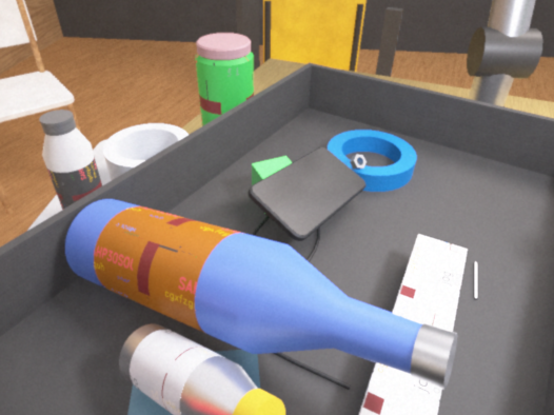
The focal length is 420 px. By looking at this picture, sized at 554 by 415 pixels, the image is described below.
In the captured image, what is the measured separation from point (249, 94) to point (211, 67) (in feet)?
0.214

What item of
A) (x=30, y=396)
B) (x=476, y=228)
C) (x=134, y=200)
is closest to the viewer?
(x=30, y=396)

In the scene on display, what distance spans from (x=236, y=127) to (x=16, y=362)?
33.9 cm

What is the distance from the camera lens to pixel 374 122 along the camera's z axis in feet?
2.101

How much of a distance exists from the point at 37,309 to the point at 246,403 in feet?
0.794

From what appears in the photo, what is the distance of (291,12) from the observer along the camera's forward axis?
172.6 centimetres

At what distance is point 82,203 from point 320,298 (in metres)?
0.237

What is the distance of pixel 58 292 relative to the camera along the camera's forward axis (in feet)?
1.249

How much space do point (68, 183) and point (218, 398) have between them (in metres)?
0.289

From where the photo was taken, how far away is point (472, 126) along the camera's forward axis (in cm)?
56.5

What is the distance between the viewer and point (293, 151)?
0.583 metres

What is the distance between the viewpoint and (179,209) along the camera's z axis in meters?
0.479

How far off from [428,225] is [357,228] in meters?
0.078

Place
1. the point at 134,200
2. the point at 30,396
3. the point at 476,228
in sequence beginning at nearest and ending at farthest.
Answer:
the point at 30,396
the point at 134,200
the point at 476,228

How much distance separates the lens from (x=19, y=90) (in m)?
1.834

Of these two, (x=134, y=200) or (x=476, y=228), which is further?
(x=476, y=228)

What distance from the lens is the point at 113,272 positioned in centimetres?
32.1

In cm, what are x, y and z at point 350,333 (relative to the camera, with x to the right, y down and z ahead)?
(4.2, 7.2, 24.4)

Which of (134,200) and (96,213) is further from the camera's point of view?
(134,200)

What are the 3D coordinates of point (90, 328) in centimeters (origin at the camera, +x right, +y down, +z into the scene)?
(-15.8, 10.2, 35.4)

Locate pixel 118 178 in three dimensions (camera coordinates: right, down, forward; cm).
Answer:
(-15.4, -2.8, 40.1)

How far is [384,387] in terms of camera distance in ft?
0.931
